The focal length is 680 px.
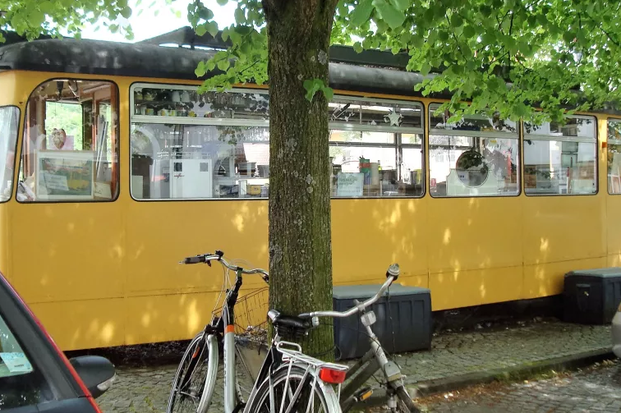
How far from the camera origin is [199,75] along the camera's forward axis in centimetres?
577

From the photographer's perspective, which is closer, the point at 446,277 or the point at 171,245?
the point at 171,245

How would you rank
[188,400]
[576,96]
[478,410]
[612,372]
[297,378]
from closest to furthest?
[297,378]
[188,400]
[478,410]
[612,372]
[576,96]

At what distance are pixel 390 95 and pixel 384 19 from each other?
198 inches

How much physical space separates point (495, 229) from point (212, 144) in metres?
4.10

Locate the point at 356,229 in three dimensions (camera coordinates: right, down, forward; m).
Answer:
(0.51, 0.26, 7.70)

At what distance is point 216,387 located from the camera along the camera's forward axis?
4.26 m

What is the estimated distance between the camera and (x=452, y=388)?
6.44m

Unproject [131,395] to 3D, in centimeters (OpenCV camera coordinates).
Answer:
(-155, 164, 587)

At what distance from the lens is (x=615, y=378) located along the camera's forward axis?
7108mm

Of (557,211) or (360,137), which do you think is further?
(557,211)

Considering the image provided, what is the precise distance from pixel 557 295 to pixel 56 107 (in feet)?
23.7

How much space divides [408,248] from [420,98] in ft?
5.96

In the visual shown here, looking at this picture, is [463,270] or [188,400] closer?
[188,400]

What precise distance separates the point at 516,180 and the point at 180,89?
4.85 metres

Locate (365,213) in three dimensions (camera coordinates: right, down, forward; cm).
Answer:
(62, 7, 777)

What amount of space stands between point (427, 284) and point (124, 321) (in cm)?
370

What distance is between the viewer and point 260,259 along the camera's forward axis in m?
7.21

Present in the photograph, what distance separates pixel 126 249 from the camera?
6.46 metres

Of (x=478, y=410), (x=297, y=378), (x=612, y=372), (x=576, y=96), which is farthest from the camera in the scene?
(x=576, y=96)

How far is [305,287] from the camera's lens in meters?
3.93

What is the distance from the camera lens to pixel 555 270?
31.5 feet

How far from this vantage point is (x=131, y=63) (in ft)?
21.1
